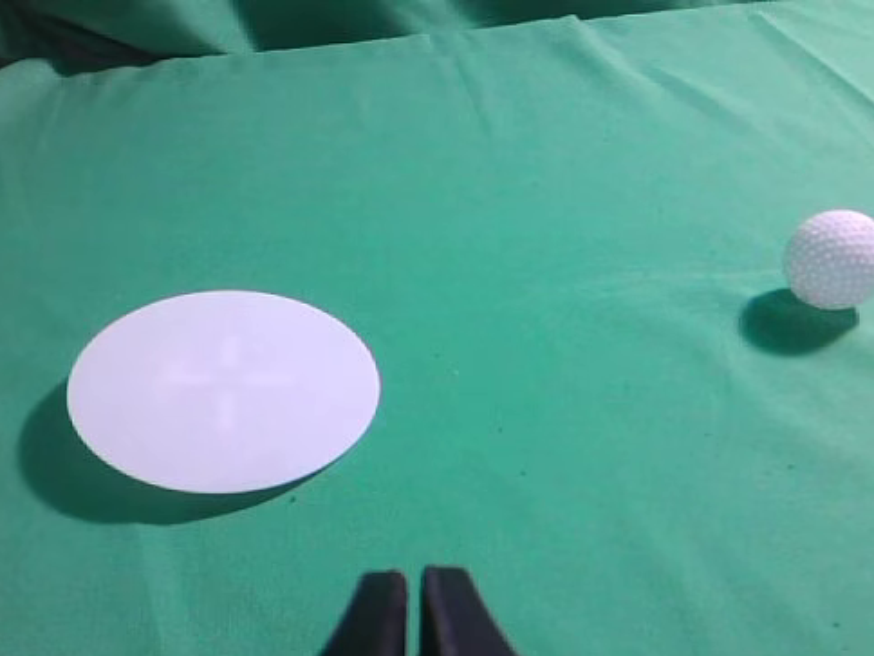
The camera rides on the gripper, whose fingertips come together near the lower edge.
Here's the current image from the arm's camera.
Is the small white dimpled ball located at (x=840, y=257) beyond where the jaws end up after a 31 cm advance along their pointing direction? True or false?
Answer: false
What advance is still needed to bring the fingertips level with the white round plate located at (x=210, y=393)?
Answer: ~22.3 cm
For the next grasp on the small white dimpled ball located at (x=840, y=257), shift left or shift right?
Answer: right
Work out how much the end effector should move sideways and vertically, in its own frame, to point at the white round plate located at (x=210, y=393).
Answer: left: 7.8 cm, down: 4.7 cm
